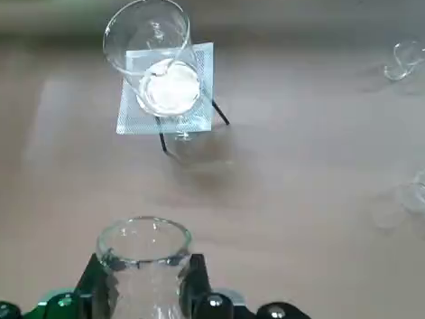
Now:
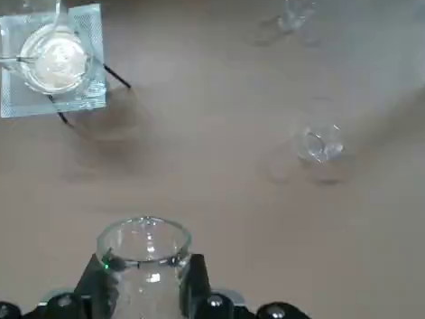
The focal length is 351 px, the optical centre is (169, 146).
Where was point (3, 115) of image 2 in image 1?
[117, 130]
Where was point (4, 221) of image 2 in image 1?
[97, 236]
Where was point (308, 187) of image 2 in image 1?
[416, 242]
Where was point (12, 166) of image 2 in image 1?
[112, 186]
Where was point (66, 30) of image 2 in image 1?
[182, 63]
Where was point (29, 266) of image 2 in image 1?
hidden
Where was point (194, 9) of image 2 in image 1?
[296, 57]
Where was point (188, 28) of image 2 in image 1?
[289, 73]
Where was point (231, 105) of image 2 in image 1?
[329, 148]
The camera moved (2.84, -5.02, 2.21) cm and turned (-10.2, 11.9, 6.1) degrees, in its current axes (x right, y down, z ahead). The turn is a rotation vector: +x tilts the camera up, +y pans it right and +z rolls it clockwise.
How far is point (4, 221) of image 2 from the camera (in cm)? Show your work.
In image 1: (97, 236)
Lens distortion: small
Without the rotation = (97, 236) rotated by (10.2, -11.9, -6.1) degrees = (27, 186)
Parallax in y = 186 - 221 = -35 px
Pixels from centre = 186 - 146 = 40 px
Depth = (focal length · move down - pixels from centre · move ahead) / parallax = (351 · (-5.02) - 40 · 2.21) / (-35) = (-1762.02 - 88.4) / (-35) = -1850.42 / (-35) = 52.9 cm
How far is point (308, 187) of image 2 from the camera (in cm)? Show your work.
In image 1: (416, 242)
Lens distortion: small
Without the rotation = (416, 242) rotated by (10.2, -11.9, -6.1) degrees = (320, 151)
Parallax in y = 151 - 187 = -36 px
Pixels from centre = 151 - 146 = 5 px
Depth = (focal length · move down - pixels from centre · move ahead) / parallax = (351 · (-5.02) - 5 · 2.21) / (-36) = (-1762.02 - 11.05) / (-36) = -1773.07 / (-36) = 49.3 cm
